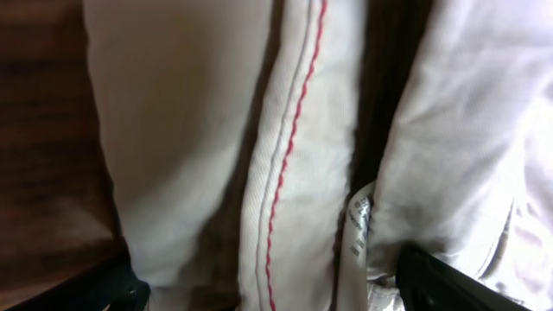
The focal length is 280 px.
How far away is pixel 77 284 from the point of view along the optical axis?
0.06 metres

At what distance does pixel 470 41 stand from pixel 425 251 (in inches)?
2.41

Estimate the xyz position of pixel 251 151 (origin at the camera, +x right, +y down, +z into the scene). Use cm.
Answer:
(-0.7, -0.1, 7.6)

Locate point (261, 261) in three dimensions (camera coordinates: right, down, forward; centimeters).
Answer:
(-0.5, 3.1, 8.2)

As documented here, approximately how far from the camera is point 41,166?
0.247 feet

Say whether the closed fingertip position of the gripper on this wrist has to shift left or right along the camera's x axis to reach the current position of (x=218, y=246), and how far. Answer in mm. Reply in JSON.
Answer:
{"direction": "left", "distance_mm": 17}

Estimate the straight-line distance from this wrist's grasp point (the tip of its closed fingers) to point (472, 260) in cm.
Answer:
7.1

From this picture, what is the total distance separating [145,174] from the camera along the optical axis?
0.08 metres

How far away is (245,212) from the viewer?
77mm

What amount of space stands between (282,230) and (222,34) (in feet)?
0.18

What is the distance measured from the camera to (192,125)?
7.2cm

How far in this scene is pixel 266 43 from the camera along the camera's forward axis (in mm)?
68

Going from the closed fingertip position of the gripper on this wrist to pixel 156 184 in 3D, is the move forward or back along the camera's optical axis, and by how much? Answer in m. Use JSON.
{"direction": "back", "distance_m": 0.019}

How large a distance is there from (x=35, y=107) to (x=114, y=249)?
4.8 cm

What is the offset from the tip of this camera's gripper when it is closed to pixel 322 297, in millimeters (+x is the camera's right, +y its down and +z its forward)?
(16, 15, 0)

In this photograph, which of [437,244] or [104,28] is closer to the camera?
[104,28]

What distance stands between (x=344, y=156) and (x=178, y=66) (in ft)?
0.17

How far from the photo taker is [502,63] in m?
0.07

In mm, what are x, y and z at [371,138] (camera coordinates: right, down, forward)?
(29, -5, 86)

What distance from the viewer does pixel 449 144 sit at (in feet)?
0.26

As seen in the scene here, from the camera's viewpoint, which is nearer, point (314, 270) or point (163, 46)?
point (163, 46)

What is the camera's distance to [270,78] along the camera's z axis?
0.07 meters

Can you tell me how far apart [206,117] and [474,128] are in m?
0.07

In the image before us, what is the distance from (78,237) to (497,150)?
12.7 cm
